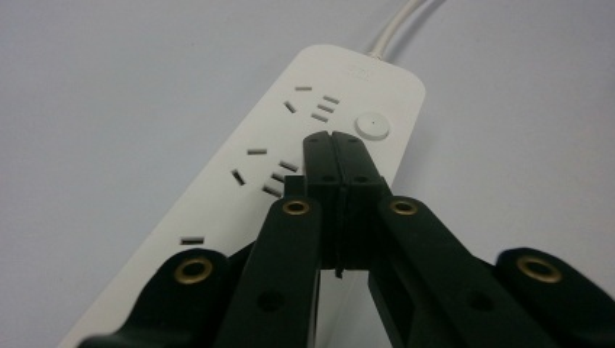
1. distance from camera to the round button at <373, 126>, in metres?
around 0.14 metres
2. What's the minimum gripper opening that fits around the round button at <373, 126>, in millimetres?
around 15 millimetres
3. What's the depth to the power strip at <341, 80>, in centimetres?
around 15 centimetres
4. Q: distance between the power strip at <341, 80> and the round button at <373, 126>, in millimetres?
around 34 millimetres
